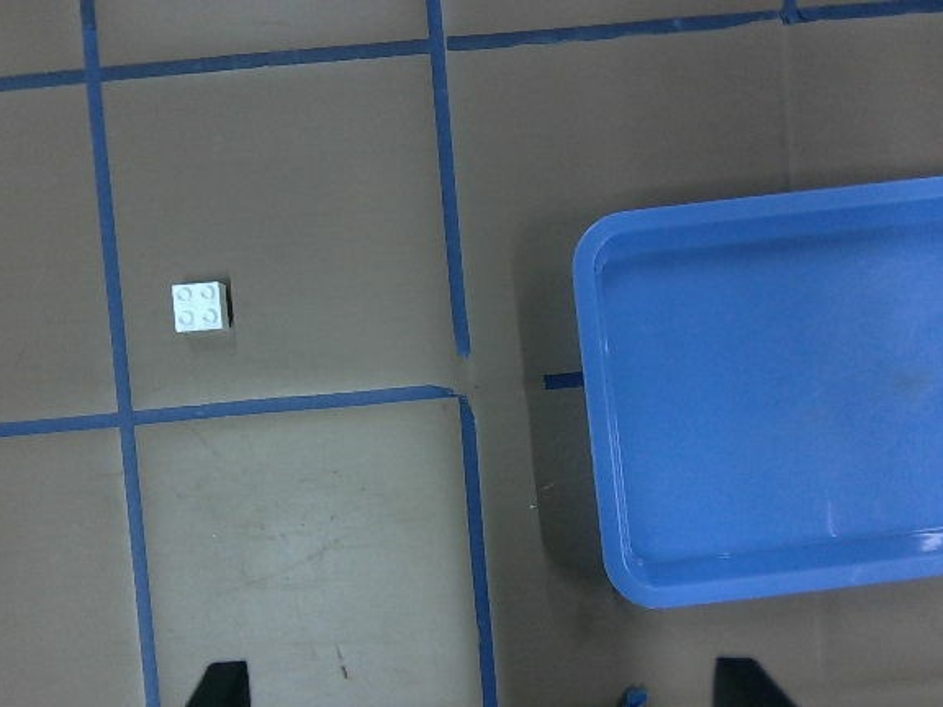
If this photo were placed immediately to the right of another photo, would the block at column 198, row 303 be closer to the join than to this photo's outer edge? Format: JSON
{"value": "yes"}
Suppose the gripper grabbed at its current spot and missed the block at column 198, row 303; from the camera's view, was the block at column 198, row 303 to the right or left of the miss? Format: JSON
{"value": "left"}
